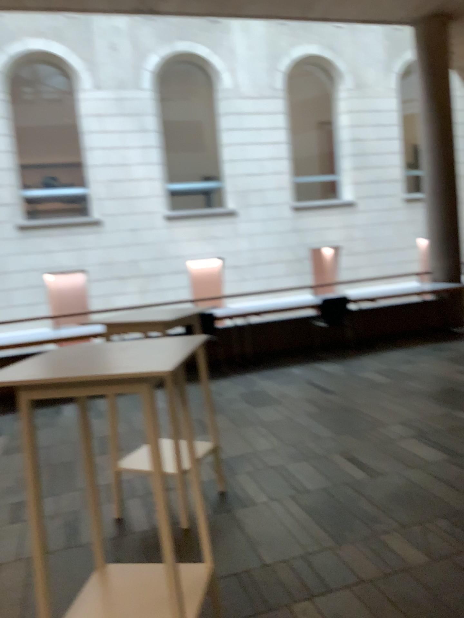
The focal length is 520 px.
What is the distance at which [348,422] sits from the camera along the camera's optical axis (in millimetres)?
4266

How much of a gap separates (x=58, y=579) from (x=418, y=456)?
2.33 m

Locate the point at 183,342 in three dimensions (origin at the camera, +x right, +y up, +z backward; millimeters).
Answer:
(-168, -122, -1784)

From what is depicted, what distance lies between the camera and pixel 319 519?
2818 mm

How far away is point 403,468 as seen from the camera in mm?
3332

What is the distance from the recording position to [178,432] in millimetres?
1972

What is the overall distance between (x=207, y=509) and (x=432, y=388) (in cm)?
282

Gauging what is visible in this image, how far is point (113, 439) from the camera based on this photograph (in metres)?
2.47

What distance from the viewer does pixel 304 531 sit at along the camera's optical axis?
2.72 meters

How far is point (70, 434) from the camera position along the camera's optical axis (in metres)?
4.48

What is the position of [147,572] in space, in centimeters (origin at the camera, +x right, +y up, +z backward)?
(-33, -101, -200)

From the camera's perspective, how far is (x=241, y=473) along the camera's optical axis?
349 cm

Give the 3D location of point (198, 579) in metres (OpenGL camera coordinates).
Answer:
(-0.13, -1.00, -1.92)

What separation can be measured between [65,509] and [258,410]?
2.08 metres

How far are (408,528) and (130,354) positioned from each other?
181 centimetres

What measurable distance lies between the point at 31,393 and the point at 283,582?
151cm

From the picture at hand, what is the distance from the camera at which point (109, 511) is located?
307 centimetres
